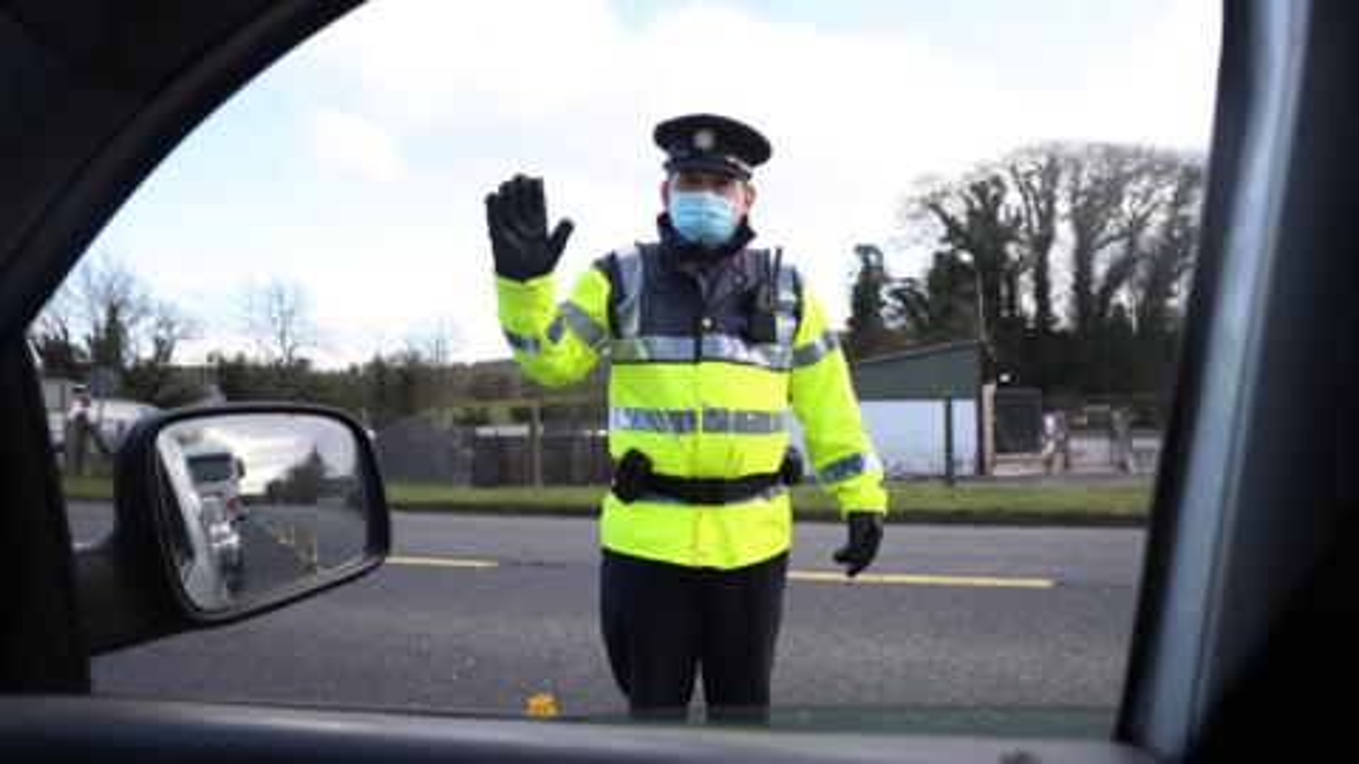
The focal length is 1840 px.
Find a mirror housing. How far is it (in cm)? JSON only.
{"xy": [230, 519], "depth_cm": 135.7}
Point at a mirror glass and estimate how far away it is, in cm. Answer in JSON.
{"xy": [261, 502], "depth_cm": 139.5}
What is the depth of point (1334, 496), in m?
1.04
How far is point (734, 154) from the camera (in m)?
2.04
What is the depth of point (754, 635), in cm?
194.8
